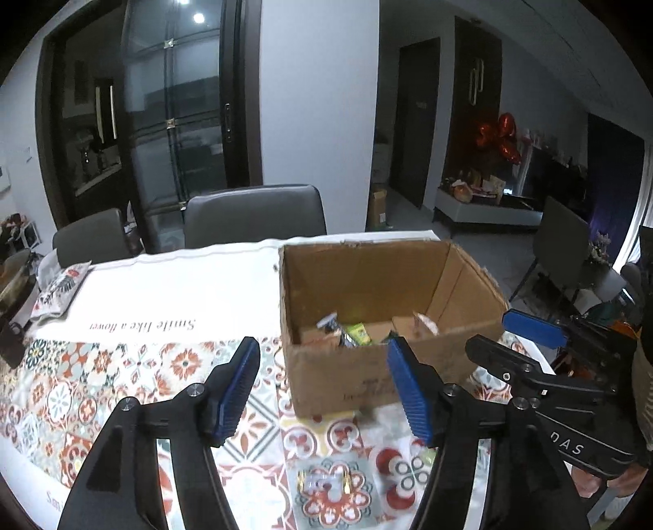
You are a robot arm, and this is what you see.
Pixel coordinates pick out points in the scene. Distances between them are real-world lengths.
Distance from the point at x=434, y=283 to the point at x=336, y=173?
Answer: Roughly 108.8 cm.
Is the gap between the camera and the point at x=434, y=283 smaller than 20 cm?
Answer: No.
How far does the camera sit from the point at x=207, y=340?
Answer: Roughly 35.4 cm.
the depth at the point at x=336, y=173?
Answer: Roughly 127.1 cm.
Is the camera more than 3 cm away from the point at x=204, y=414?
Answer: Yes.
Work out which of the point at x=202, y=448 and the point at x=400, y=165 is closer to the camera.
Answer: The point at x=202, y=448.
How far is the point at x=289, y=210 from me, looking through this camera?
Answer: Roughly 61.9 cm.
